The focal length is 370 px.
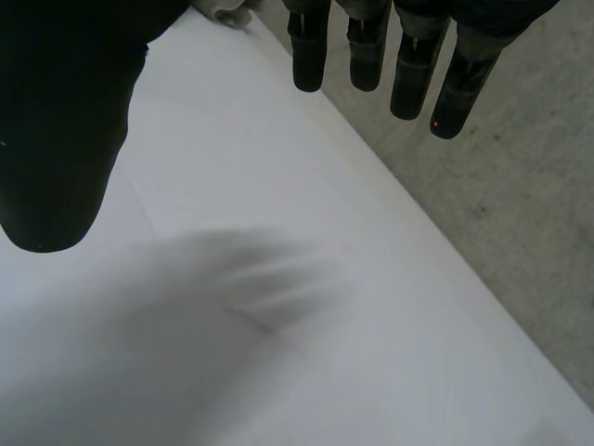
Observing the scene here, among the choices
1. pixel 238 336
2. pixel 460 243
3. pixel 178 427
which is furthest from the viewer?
pixel 460 243

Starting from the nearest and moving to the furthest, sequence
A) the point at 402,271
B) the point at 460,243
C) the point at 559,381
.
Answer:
the point at 402,271
the point at 559,381
the point at 460,243

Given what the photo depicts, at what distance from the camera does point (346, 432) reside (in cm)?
21.4

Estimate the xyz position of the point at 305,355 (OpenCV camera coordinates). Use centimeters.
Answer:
(0.8, 8.7, 23.4)

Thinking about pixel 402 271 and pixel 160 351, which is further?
pixel 402 271

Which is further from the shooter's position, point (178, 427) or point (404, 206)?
point (404, 206)

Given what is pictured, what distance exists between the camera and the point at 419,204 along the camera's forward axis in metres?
0.672

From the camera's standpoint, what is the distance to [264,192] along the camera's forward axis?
0.336 m

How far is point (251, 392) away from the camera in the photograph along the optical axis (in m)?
0.192

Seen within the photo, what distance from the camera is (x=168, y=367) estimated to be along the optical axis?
17.3 centimetres

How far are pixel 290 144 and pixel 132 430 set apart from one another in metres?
0.362

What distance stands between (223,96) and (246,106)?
0.035m

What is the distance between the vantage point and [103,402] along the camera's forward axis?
0.146m

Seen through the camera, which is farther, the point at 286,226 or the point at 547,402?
the point at 547,402

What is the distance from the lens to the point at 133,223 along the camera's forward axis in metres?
0.216

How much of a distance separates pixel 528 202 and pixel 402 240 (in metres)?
0.245

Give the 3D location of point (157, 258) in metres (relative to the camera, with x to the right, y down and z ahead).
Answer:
(-0.079, 0.022, 0.211)

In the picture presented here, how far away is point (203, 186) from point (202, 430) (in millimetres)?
174

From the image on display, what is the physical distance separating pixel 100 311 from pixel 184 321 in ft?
0.138

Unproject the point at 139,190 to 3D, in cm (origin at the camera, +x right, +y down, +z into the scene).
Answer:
(-10.0, -1.9, 23.7)

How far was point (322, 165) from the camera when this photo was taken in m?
0.474

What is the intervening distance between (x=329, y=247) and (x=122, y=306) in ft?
0.672

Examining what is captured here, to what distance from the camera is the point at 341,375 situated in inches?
9.50
